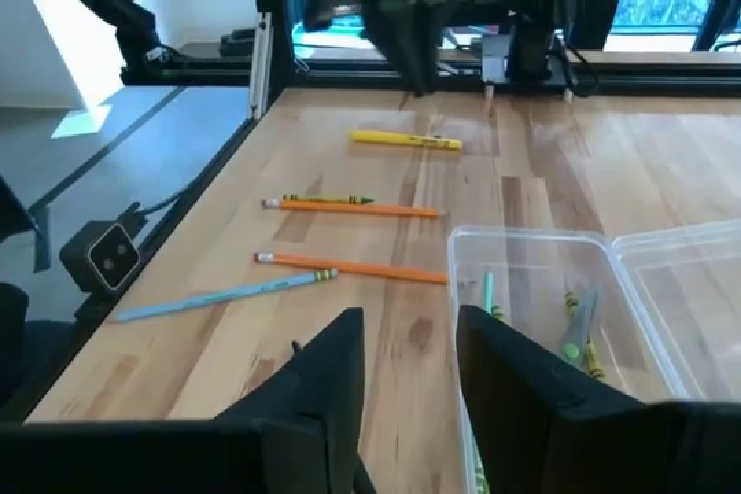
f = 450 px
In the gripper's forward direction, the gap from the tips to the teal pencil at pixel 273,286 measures 236 millimetres.
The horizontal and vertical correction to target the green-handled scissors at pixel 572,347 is 127 millimetres to the right and 111 millimetres down.
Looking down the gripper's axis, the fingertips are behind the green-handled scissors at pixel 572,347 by 160 millimetres.
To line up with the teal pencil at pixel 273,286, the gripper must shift left.
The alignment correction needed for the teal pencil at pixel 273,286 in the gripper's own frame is 88 millimetres to the left and 102 millimetres down.
